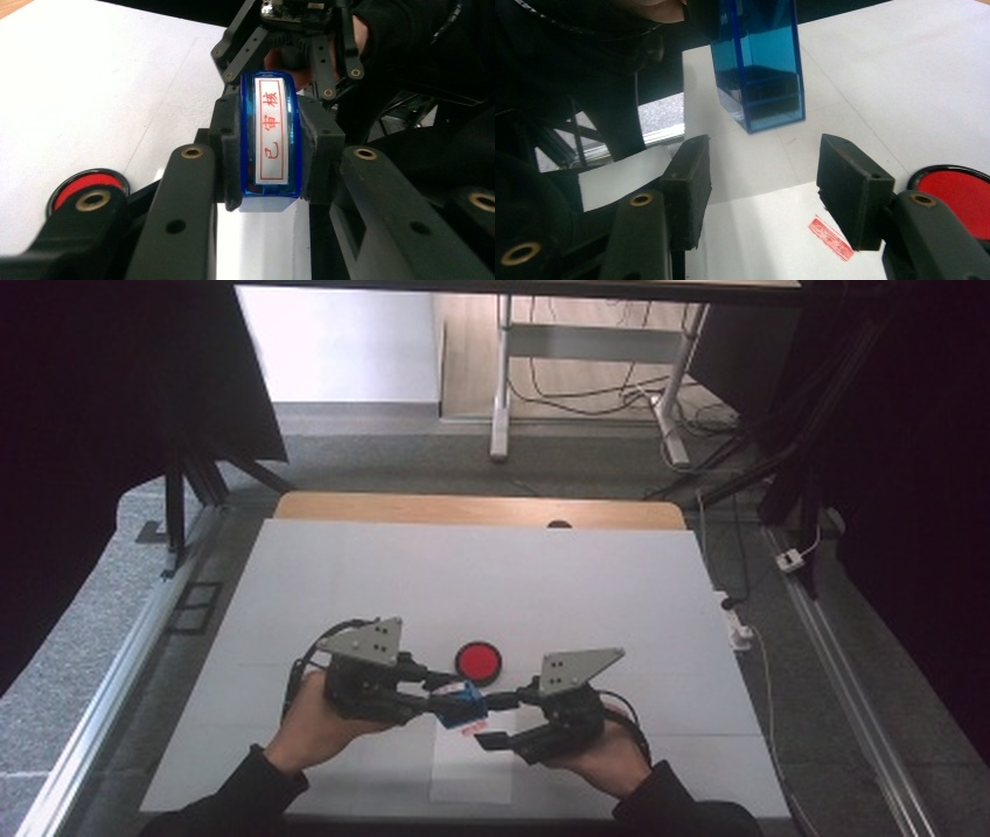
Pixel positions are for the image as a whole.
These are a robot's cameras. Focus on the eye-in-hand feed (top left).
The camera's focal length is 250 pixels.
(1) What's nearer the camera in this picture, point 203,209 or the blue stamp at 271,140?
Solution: Point 203,209
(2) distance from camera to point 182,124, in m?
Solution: 0.321 metres
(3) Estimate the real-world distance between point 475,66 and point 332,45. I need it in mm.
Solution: 254 millimetres
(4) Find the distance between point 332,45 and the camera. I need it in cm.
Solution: 18.3 centimetres
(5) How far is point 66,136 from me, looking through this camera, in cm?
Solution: 28.3 centimetres
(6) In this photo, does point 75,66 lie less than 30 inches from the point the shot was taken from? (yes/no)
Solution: Yes
